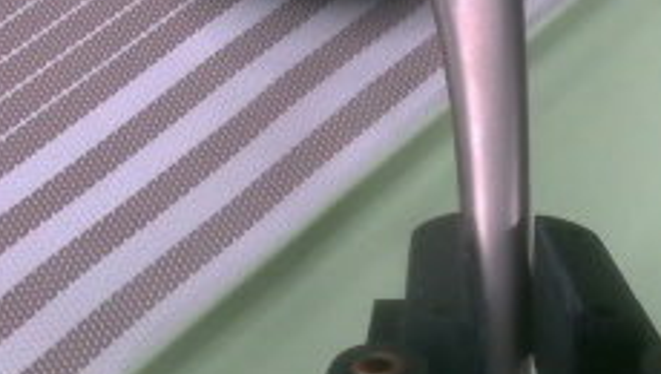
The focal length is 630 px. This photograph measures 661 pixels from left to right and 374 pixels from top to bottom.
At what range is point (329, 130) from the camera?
19.8 centimetres

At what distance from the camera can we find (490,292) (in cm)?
9.2

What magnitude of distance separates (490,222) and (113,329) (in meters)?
0.131

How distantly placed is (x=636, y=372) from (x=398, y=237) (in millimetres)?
113

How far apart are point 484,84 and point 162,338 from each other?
0.374 ft

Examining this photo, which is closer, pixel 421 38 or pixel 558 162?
pixel 558 162

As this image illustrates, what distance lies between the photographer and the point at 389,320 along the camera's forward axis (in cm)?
8.6

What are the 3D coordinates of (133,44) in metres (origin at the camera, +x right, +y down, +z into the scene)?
(-0.063, -0.047, 0.224)

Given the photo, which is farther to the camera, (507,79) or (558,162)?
(558,162)

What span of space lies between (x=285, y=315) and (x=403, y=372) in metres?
0.112

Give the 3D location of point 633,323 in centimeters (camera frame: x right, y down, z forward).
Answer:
(3.6, 1.6, 6.9)

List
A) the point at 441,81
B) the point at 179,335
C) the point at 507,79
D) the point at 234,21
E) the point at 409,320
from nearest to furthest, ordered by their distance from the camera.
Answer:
the point at 409,320 < the point at 507,79 < the point at 179,335 < the point at 441,81 < the point at 234,21

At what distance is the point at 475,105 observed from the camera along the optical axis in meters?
0.098

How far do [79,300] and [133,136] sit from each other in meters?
0.053

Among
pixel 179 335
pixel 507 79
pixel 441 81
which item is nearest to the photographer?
pixel 507 79

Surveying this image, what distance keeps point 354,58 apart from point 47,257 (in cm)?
11.0

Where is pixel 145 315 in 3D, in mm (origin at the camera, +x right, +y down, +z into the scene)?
(-52, 37, 188)

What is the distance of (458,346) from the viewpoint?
73mm

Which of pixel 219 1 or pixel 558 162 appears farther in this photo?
pixel 219 1

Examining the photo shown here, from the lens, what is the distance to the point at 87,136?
8.41 inches

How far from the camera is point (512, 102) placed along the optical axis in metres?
0.097

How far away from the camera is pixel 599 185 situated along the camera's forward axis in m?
0.174

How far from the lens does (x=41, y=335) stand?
0.627 ft
